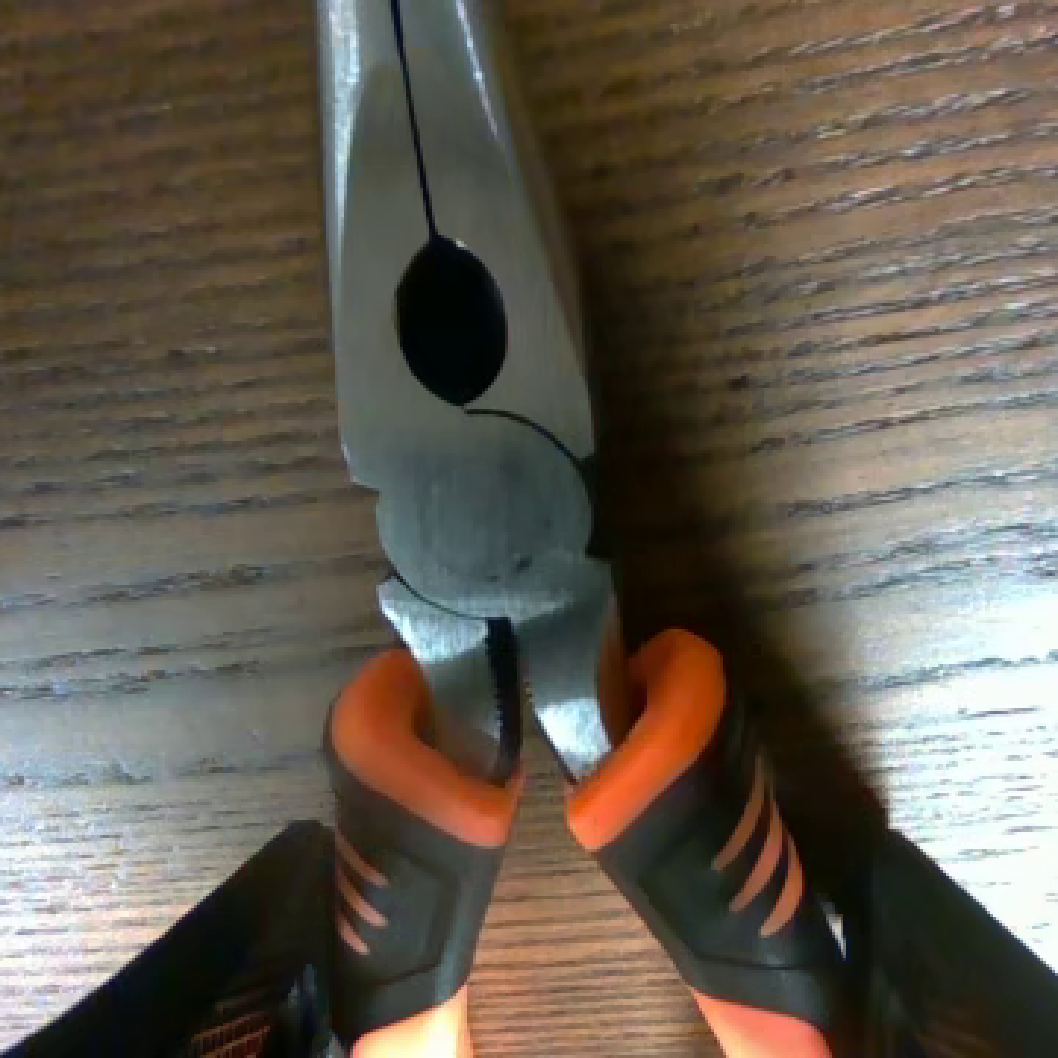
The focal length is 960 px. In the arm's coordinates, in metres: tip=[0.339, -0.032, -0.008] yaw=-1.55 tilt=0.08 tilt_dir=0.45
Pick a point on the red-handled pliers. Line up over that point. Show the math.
Red-handled pliers: at (459, 342)
Where the gripper would land: (590, 854)
Offset right in the picture ≈ -0.009 m
Offset up in the picture ≈ 0.054 m
Picture right, in the arm's axes = (cos(yaw), sin(yaw)) = (cos(-1.55), sin(-1.55)) = (0.021, -1.000)
Picture up, in the arm's axes = (-sin(yaw), cos(yaw)) = (1.000, 0.021)
Move = offset right × picture right + offset up × picture up = -0.009 × (0.021, -1.000) + 0.054 × (1.000, 0.021) = (0.054, 0.010) m
New position = tip + move = (0.339, -0.032) + (0.054, 0.010) = (0.393, -0.022) m
Length of the move = √(0.054² + 0.010²) = 0.055 m
Lined up to begin with (within 0.02 m)? 0.055 ≥ 0.02, so no
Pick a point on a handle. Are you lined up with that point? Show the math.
Handle: at (674, 818)
Where the gripper would land: (590, 854)
Offset right in the picture ≈ 0.007 m
Offset up in the picture ≈ 0.017 m
Picture right, in the arm's axes = (cos(yaw), sin(yaw)) = (cos(-1.55), sin(-1.55)) = (0.021, -1.000)
Picture up, in the arm's axes = (-sin(yaw), cos(yaw)) = (1.000, 0.021)
Move = offset right × picture right + offset up × picture up = 0.007 × (0.021, -1.000) + 0.017 × (1.000, 0.021) = (0.017, -0.007) m
New position = tip + move = (0.339, -0.032) + (0.017, -0.007) = (0.356, -0.039) m
Length of the move = √(0.017² + (-0.007)²) = 0.018 m
Lined up (within 0.02 m)? 0.018 < 0.02, so yes
